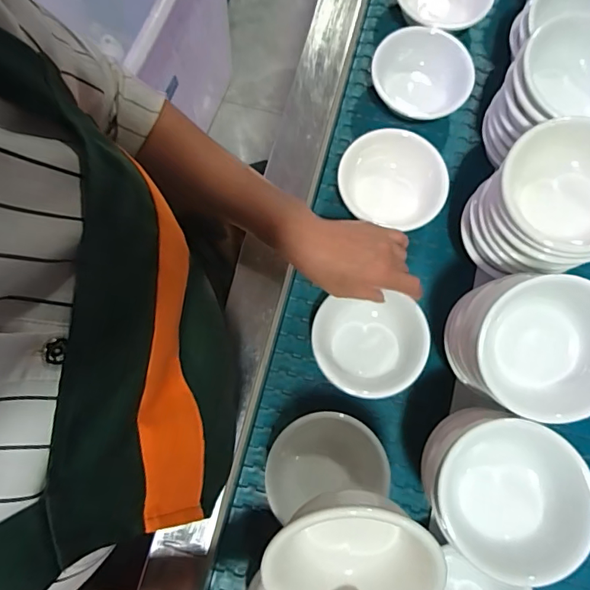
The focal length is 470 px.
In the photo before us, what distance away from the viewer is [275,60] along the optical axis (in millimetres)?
1491

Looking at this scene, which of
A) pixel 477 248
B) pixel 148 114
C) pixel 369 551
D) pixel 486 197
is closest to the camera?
pixel 369 551

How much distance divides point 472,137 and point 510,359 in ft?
0.941

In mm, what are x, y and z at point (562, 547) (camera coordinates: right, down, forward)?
(191, 180, 333)

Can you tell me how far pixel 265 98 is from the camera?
1.436 m

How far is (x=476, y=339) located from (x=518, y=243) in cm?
9.8

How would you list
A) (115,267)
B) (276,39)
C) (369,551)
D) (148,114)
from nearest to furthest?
(115,267) < (369,551) < (148,114) < (276,39)

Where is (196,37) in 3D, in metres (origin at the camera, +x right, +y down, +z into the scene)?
(-0.223, -0.583, 1.056)

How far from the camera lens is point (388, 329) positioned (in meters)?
0.491

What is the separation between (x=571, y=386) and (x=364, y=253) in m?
0.193

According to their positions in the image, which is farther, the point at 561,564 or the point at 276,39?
the point at 276,39

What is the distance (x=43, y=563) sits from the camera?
19.9cm

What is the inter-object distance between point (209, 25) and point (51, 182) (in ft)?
3.544

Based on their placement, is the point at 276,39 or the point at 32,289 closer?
the point at 32,289

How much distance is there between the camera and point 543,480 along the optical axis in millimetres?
354

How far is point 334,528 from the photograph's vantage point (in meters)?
0.326

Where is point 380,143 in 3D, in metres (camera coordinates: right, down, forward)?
(0.093, -0.165, 0.506)

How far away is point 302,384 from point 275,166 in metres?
0.228

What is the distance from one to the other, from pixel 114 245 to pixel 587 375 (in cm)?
34.8

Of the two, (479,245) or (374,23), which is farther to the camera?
(374,23)

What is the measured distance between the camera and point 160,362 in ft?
0.876

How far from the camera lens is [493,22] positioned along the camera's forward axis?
0.571 m

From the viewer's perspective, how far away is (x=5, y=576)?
190 mm
